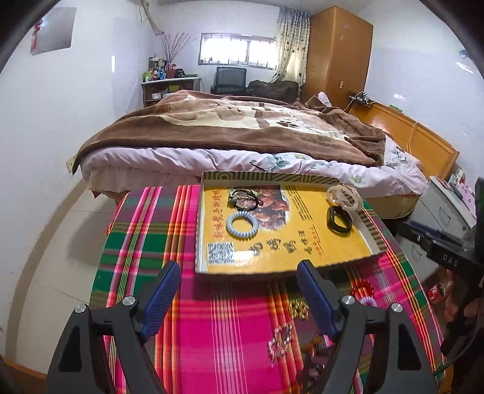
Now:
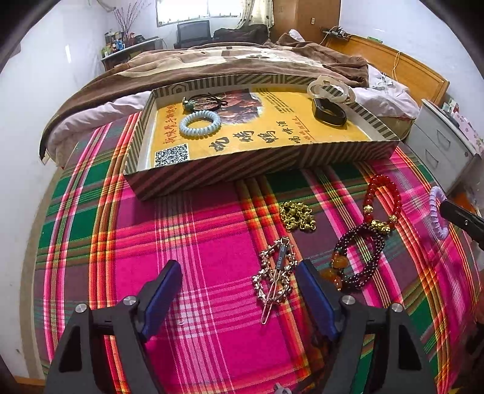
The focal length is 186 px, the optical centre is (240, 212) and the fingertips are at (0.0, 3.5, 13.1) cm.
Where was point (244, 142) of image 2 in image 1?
[273, 250]
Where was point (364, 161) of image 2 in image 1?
[354, 267]
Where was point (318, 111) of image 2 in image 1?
[330, 221]
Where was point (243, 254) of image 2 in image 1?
[264, 330]
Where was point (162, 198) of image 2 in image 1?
[215, 283]
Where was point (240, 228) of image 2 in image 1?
[264, 313]
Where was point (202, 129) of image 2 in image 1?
[244, 233]
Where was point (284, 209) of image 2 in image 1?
[291, 304]
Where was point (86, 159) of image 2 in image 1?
[140, 222]
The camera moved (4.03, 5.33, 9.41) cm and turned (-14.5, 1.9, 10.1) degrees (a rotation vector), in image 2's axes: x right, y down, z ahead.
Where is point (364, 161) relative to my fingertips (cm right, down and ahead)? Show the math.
Same point in image 1: (354, 267)
Lens distortion: too large to triangulate
Depth ~ 18.8 cm
Right of the camera ~ 15.4 cm
Down from the camera ~ -6.2 cm
From the fingertips = (right, down, depth) - fingertips = (15.4, -6.2, 18.8) - (0.0, 3.5, 13.1) = (15.4, -9.7, 5.7) cm
Is that point where the fingertips would close? no
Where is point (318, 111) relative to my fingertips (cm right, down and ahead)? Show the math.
Same point in image 1: (330, 221)
Lens distortion: too large to triangulate
Depth ~ 22.5 cm
Right of the camera ~ 11.4 cm
Down from the camera ~ -14.6 cm
From the fingertips = (right, down, depth) - fingertips = (11.4, -14.6, 22.5) - (0.0, 3.5, 13.1) = (11.4, -18.1, 9.4) cm
Is that point where the fingertips would close? no
